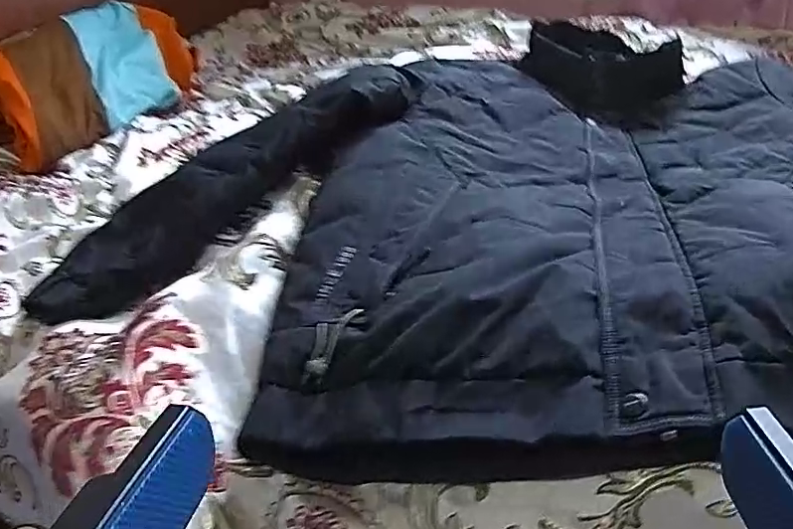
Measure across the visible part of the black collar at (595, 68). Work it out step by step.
True size ≈ 21.6 cm
Edge pixels: (523, 58), (683, 81)
Size in pixels = √((683 − 523)² + (81 − 58)²) = 162 px
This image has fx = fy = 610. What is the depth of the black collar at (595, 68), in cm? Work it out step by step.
Depth = focal length × true size ÷ size in pixels = 610 × 21.6 ÷ 162 = 81.3 cm
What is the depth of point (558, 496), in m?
0.255
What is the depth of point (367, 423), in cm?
27.8
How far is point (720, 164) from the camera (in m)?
0.523
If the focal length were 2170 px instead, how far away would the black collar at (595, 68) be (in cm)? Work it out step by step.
Depth = focal length × true size ÷ size in pixels = 2170 × 21.6 ÷ 162 = 289.3 cm
